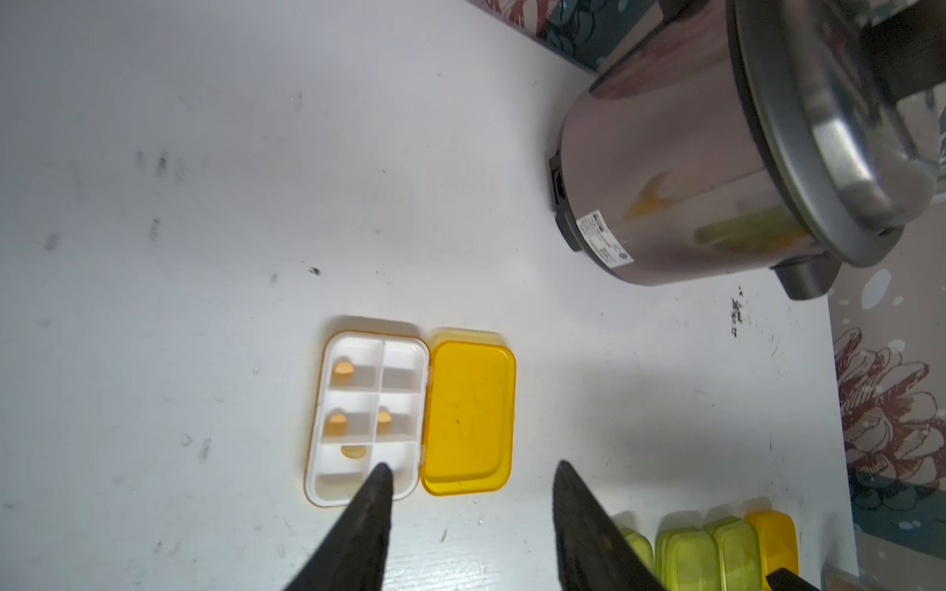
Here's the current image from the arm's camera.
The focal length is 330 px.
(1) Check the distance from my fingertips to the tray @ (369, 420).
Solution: roughly 14.4 centimeters
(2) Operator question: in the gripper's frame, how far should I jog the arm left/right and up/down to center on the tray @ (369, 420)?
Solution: 6.7 centimeters to the left and 8.3 centimeters down
